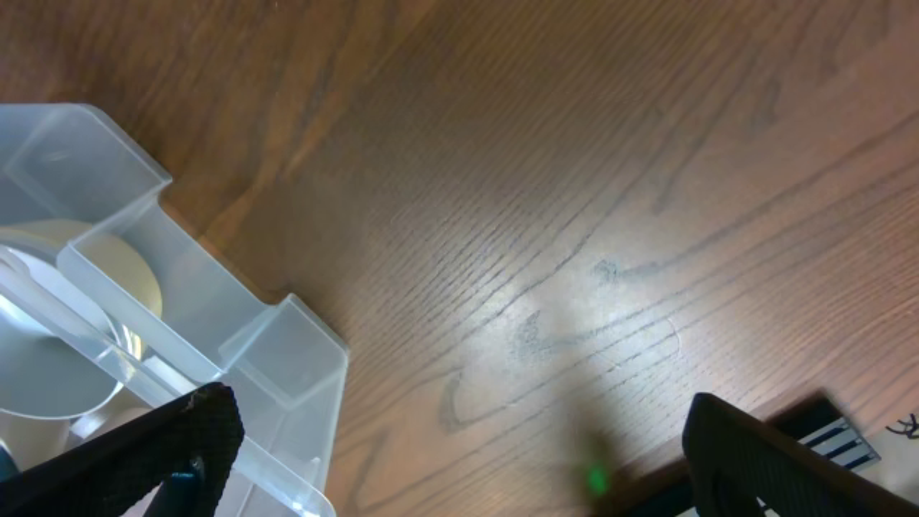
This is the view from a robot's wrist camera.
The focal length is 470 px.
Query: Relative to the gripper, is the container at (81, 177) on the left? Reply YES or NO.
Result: YES
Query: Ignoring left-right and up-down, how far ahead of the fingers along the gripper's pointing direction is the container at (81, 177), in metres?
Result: 0.207 metres
